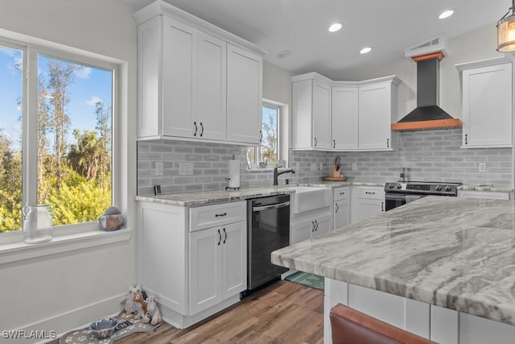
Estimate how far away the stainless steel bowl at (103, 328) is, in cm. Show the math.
Endpoints: (89, 327), (116, 327)
Actual size ≈ 18.7 cm
Size in pixels = 116 − 89 = 27 px
Focal length ≈ 320 px
Depth = focal length × actual size ÷ size in pixels = 320 × 18.7 ÷ 27 = 221.6 cm
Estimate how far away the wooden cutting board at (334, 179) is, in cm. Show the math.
Endpoints: (322, 178), (347, 178)
Actual size ≈ 38.4 cm
Size in pixels = 347 − 322 = 25 px
Depth = focal length × actual size ÷ size in pixels = 320 × 38.4 ÷ 25 = 491.5 cm
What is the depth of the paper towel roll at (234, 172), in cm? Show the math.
Endpoints: (234, 159), (234, 188)
Actual size ≈ 29.2 cm
Size in pixels = 188 − 159 = 29 px
Depth = focal length × actual size ÷ size in pixels = 320 × 29.2 ÷ 29 = 322.2 cm
